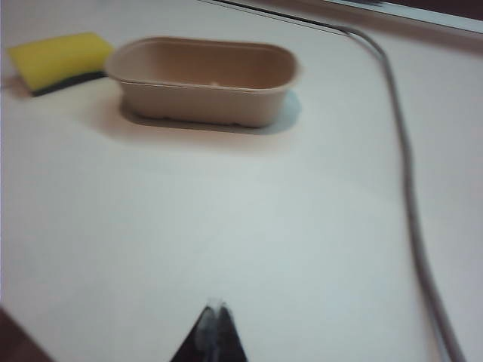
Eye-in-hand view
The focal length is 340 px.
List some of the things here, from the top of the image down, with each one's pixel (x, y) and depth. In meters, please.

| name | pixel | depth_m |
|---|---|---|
| yellow sponge | [47, 65] | 0.370 |
| brown oval container | [246, 84] | 0.397 |

